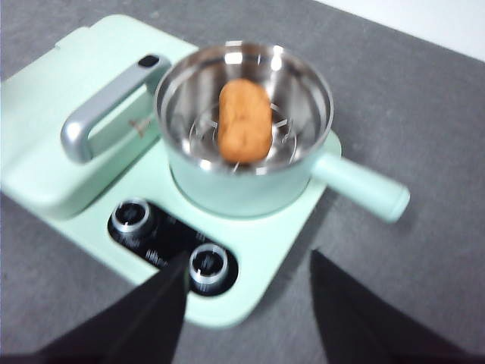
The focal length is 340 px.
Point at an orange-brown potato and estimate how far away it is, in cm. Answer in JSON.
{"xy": [245, 136], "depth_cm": 28.9}
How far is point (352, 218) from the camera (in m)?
0.403
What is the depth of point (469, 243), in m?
0.391
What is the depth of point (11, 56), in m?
0.524
